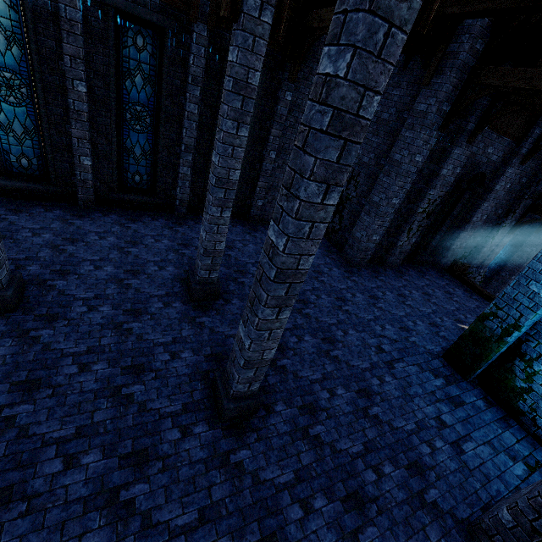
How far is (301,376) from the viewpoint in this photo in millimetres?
5879

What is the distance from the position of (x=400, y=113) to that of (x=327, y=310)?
723cm

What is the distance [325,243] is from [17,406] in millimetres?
10870

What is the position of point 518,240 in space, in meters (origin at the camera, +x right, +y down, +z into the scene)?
(16.71, -2.09, 18.28)

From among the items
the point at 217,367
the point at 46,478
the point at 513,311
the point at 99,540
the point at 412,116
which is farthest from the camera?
the point at 412,116

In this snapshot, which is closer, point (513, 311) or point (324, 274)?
point (513, 311)

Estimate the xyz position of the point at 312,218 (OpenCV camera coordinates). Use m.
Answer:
(0.44, -0.55, 2.82)

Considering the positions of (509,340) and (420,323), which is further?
(420,323)

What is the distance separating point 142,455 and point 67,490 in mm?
881

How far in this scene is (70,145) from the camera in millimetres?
8086

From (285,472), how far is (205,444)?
4.42ft

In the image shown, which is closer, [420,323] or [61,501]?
[61,501]

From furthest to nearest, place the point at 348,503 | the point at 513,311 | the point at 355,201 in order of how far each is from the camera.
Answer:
the point at 355,201
the point at 513,311
the point at 348,503

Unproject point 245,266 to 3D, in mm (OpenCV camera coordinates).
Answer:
(-844, -152, 8852)

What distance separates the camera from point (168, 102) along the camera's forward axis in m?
8.37

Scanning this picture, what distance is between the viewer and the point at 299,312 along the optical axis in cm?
766

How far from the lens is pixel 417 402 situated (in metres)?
6.20

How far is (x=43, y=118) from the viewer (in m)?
7.42

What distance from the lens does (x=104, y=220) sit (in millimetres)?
8742

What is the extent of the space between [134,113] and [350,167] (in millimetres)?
8550

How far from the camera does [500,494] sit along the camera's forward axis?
4.97 meters

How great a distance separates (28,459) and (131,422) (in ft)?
4.01

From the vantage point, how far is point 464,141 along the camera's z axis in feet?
30.2
